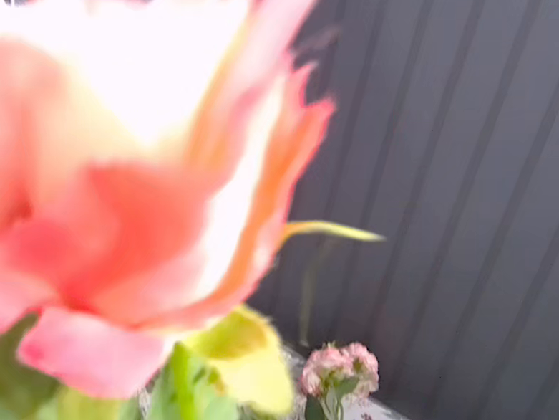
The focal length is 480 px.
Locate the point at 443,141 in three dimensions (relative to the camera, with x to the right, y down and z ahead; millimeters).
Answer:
(209, -85, 707)

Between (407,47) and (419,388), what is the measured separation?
475 mm

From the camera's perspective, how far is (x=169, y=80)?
0.062 m

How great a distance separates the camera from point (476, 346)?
74.8 centimetres

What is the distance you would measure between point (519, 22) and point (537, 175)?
172mm

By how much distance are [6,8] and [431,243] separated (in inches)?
24.40

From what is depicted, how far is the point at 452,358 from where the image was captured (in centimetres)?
76.6

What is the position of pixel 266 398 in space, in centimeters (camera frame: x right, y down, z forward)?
(-0.3, 3.4, 9.4)

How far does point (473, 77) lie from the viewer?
674 millimetres

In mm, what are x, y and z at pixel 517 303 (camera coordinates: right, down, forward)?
(303, 117, 713)

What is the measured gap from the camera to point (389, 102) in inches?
28.62

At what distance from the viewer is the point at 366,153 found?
0.757 meters

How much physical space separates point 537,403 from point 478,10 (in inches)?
19.26

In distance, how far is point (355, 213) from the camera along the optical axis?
2.574 feet

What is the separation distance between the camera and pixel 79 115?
0.185 ft

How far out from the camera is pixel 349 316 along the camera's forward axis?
0.828 metres
